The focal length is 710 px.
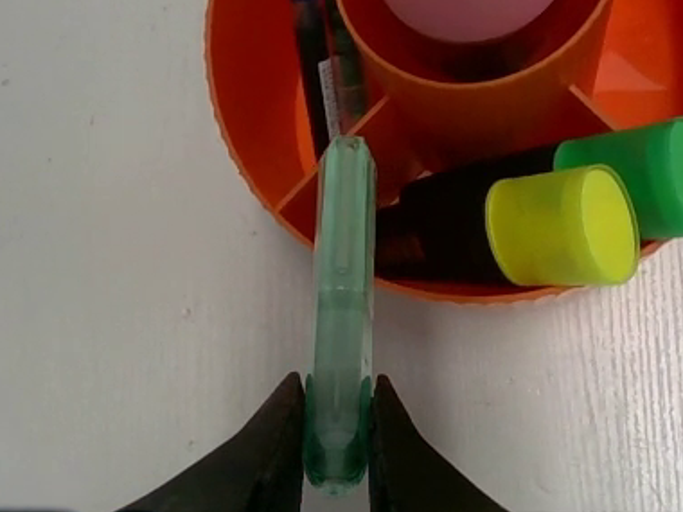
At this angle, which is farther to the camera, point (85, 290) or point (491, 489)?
point (85, 290)

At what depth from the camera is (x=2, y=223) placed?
1.058 ft

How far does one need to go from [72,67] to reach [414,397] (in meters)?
0.210

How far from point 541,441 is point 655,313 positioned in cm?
6.1

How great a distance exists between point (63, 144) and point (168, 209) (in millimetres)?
61

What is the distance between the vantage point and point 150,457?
0.946 ft

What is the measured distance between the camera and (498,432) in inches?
9.95

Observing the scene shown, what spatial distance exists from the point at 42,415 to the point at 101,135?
0.125 metres

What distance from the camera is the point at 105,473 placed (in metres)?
0.293

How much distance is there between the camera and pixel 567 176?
15.0 cm

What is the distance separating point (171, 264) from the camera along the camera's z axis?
0.297m

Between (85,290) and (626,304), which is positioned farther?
(85,290)

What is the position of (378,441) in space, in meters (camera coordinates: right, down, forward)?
(0.006, 0.028, 0.105)

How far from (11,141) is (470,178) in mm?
236

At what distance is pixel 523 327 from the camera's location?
25.6 centimetres

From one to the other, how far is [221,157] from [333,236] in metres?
0.158

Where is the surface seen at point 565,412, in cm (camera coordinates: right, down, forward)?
(8.1, 5.7, 24.8)

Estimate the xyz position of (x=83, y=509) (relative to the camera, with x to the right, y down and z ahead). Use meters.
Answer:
(-0.109, 0.107, 0.293)

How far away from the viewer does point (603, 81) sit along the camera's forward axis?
25.0 cm

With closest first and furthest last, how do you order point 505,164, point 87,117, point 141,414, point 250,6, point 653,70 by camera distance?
point 505,164
point 250,6
point 653,70
point 141,414
point 87,117

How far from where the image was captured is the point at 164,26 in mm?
313

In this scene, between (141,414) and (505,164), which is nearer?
(505,164)

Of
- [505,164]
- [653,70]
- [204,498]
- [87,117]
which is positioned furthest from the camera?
[87,117]
